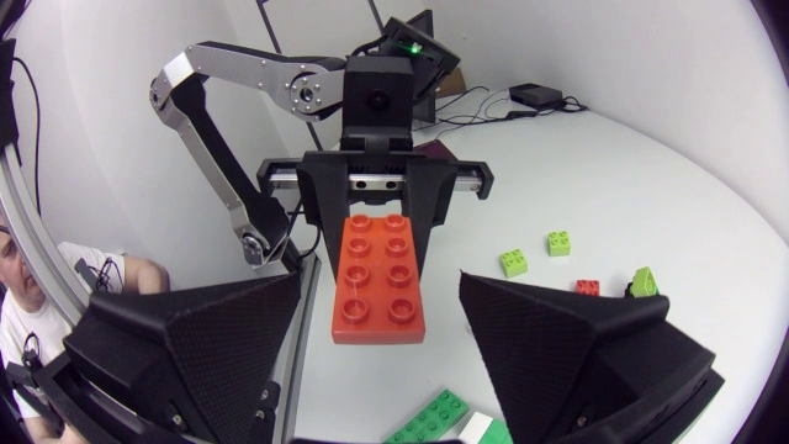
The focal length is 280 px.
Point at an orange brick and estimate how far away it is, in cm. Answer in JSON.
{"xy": [379, 318], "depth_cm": 9.5}
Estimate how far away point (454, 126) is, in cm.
95.7
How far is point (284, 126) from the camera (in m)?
2.662
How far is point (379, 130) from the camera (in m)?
0.181
